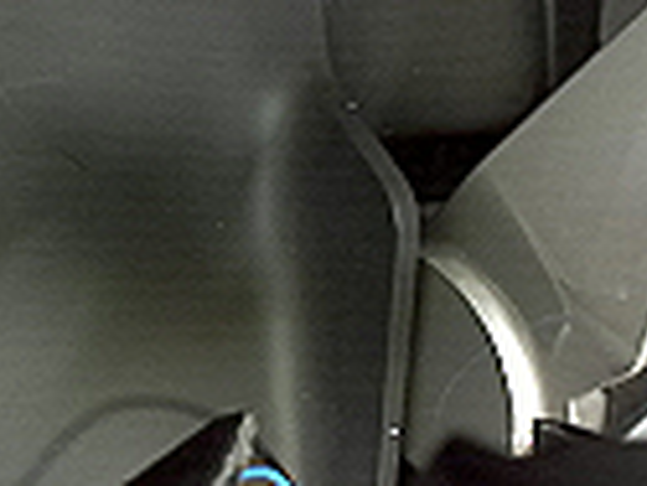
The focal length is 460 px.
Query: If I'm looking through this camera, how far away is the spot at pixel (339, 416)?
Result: 7.6 inches.
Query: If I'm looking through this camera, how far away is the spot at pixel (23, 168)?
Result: 5.0 inches.
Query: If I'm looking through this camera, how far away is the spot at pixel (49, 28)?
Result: 5.0 inches.
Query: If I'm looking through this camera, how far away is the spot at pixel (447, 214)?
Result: 6.5 inches.
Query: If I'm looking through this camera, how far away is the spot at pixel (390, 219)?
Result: 6.1 inches.
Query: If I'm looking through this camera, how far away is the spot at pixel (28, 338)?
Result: 5.4 inches.
